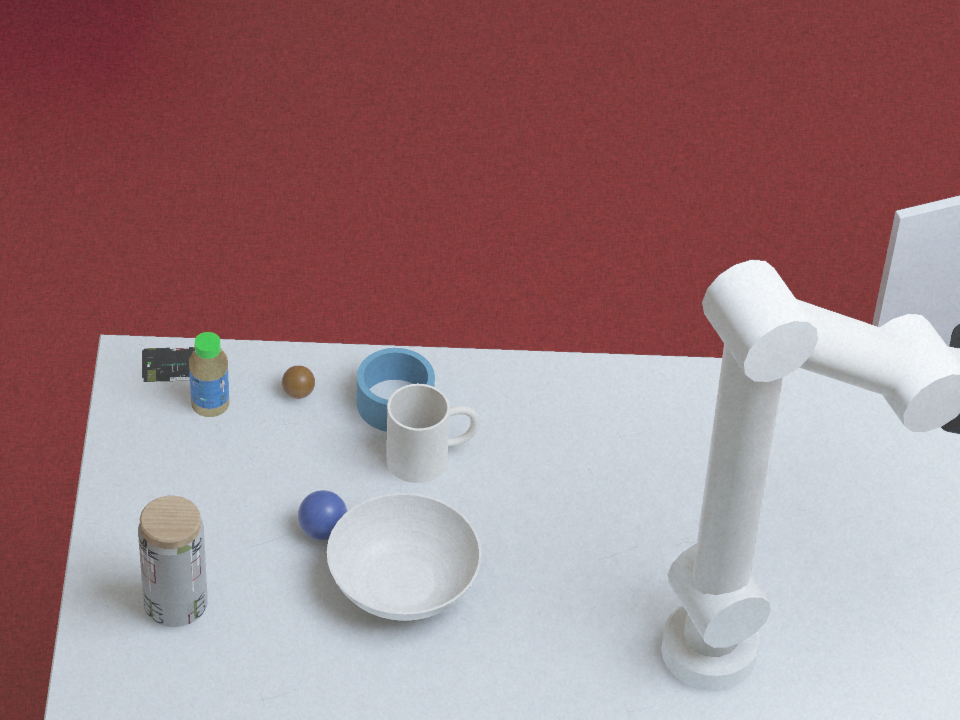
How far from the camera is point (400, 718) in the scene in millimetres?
3036

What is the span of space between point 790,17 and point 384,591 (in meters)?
2.137

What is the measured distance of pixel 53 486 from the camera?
4.193 m

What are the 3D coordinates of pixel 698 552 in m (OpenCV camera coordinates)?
(0.230, 0.203, 2.966)

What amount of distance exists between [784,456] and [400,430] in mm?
463

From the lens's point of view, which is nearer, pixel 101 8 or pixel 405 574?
pixel 405 574

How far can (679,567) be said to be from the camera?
302.5 cm

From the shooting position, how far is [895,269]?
3.545 m

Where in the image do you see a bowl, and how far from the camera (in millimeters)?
(404, 555), 3183 millimeters

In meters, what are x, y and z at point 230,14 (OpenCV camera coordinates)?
(-0.437, -0.606, 4.934)

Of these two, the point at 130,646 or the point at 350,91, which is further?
the point at 350,91

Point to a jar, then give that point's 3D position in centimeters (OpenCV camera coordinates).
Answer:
(172, 561), at (-32.9, 21.6, 301.5)

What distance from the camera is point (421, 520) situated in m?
3.187

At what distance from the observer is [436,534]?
3183mm

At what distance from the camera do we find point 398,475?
3.261 metres

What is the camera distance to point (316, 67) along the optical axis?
4848 millimetres

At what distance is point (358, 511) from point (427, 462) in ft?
0.385

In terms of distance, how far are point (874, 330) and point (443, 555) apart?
65.0cm
